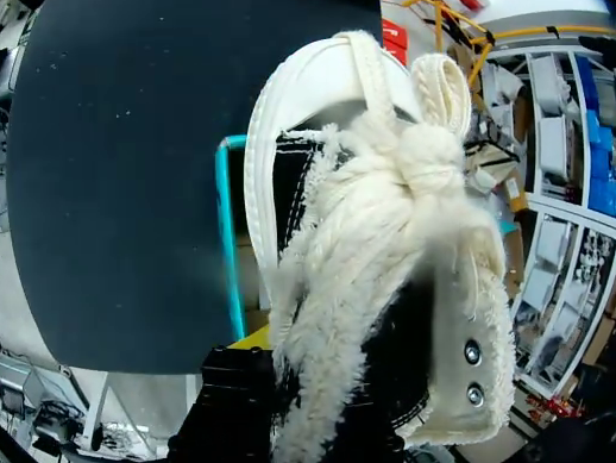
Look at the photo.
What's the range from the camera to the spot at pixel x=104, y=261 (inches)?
11.4 in

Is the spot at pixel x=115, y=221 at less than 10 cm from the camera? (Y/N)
N

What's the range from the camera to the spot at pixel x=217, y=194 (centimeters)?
33.9 cm

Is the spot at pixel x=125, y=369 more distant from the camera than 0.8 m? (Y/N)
N

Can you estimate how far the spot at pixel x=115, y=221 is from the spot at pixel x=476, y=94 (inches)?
88.3 in

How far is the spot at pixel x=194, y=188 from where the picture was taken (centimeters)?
32.4 cm

